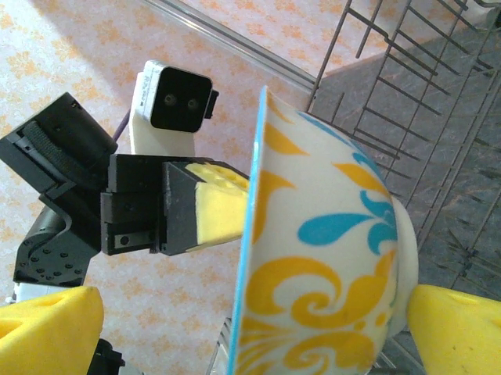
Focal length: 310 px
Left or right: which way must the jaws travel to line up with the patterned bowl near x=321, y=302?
right
